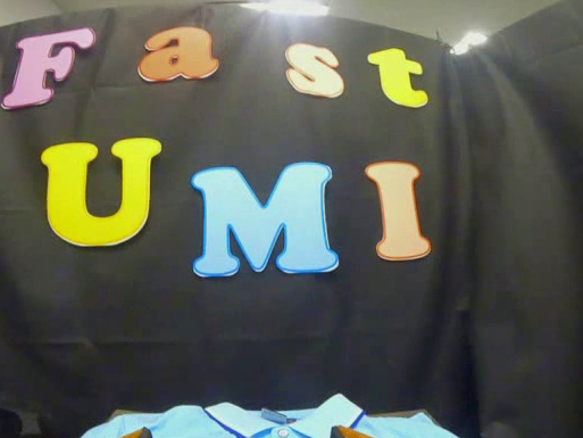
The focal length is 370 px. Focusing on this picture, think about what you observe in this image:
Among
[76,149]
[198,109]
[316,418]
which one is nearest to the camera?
[316,418]

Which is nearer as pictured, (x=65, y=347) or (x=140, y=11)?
(x=65, y=347)

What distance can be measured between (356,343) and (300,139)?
2.041ft

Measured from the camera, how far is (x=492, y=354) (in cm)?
78.2

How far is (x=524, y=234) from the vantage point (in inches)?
31.72

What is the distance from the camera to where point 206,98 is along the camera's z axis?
0.97 meters

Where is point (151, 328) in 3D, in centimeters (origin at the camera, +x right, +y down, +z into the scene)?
(-33.8, 29.7, 81.9)

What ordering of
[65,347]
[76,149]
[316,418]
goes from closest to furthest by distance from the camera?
[316,418] → [65,347] → [76,149]

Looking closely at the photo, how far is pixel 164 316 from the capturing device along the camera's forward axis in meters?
0.83

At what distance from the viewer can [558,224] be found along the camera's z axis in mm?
725

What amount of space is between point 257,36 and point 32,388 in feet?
4.32

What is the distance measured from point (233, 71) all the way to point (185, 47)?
0.605 feet

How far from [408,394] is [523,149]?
2.708 feet

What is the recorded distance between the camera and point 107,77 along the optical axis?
919 millimetres

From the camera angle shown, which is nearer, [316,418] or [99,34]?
[316,418]

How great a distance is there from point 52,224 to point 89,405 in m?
0.55

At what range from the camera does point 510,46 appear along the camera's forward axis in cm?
90.1

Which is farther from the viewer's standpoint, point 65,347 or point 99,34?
point 99,34

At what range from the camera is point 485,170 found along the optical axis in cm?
96.6

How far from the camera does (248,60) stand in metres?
1.01

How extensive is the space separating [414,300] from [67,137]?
1055 mm

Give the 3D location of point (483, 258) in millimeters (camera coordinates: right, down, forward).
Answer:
(514, 100, 897)

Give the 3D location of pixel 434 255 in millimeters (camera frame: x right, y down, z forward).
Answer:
(390, 100, 956)
